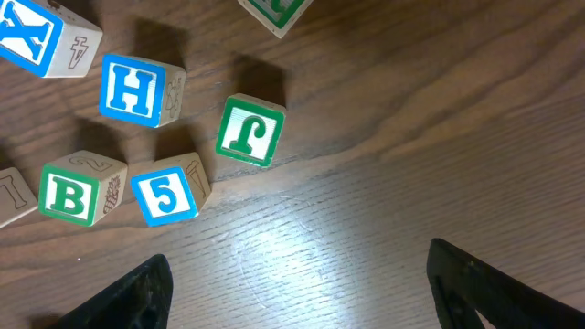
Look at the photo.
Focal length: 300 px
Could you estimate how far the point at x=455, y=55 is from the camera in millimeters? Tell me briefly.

The depth of the point at x=455, y=55 is 168 millimeters.

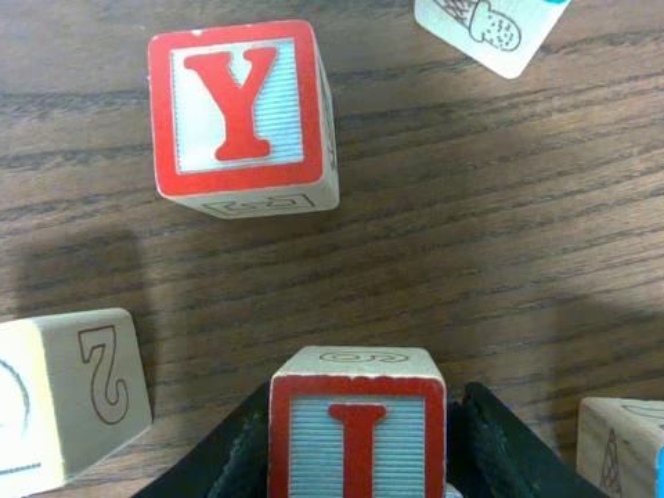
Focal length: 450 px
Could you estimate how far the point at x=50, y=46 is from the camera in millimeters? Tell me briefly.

The depth of the point at x=50, y=46 is 119 millimeters.

